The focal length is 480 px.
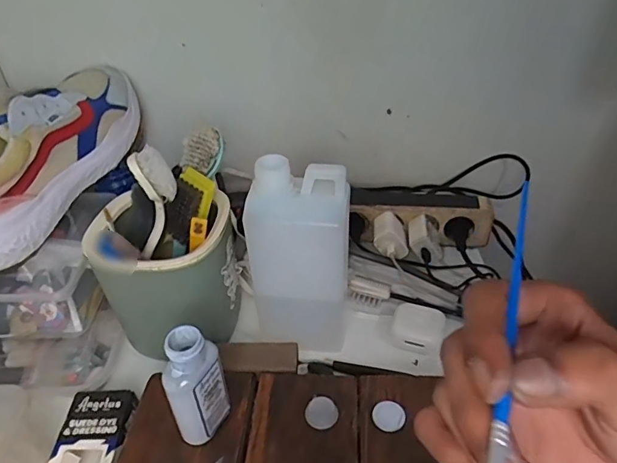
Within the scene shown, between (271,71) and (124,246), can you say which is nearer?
(124,246)

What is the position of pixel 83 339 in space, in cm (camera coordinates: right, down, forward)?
(-23.7, 11.5, 51.5)

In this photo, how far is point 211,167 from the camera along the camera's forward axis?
47.8 cm

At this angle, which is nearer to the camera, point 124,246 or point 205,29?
point 124,246

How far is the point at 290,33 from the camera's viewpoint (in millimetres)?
605

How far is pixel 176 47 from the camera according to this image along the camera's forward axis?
0.619 m

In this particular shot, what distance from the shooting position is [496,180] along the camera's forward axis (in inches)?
28.76

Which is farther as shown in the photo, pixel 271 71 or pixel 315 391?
pixel 271 71

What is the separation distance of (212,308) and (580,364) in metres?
0.367

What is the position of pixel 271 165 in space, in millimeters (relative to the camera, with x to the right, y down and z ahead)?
(-31, -55, 403)

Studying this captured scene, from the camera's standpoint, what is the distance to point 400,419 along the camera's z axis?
1.310ft

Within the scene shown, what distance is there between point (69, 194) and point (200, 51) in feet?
0.819

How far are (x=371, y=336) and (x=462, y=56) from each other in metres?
0.313

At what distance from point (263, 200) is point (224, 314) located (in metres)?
0.146

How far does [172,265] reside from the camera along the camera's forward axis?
0.408 meters

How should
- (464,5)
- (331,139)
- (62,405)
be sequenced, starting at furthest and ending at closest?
(331,139) > (62,405) > (464,5)

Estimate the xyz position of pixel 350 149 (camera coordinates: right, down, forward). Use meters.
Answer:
(0.061, -0.120, 0.707)

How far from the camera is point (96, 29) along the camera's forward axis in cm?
60.4

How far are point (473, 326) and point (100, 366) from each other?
0.429 m

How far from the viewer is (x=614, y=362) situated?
0.527 feet

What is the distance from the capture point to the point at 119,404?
1.426 ft

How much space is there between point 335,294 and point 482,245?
0.883 ft

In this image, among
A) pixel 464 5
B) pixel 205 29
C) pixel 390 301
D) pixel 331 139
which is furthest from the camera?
pixel 331 139
